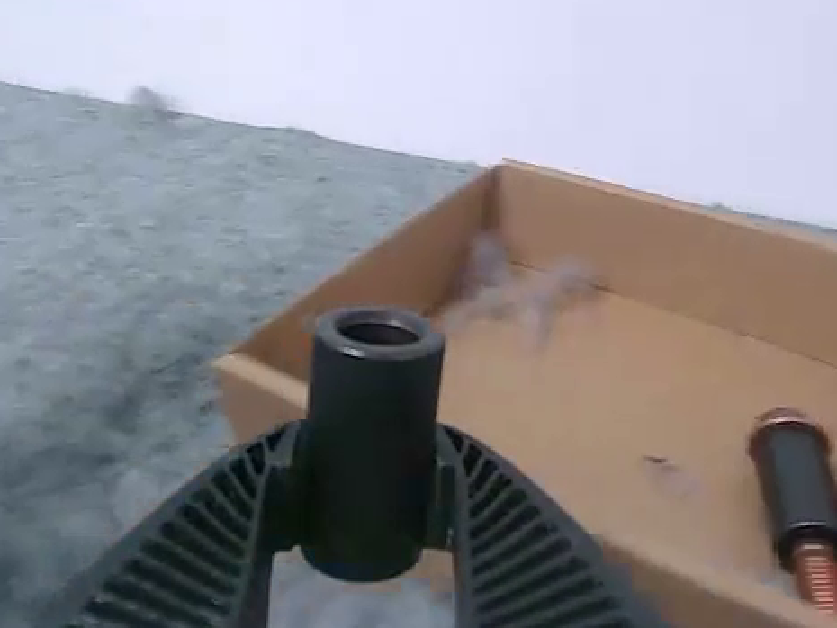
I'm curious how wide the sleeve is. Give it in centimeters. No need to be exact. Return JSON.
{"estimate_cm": 2}
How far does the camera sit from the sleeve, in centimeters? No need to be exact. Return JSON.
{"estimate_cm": 11}
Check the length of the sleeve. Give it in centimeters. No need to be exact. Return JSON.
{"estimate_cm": 4}
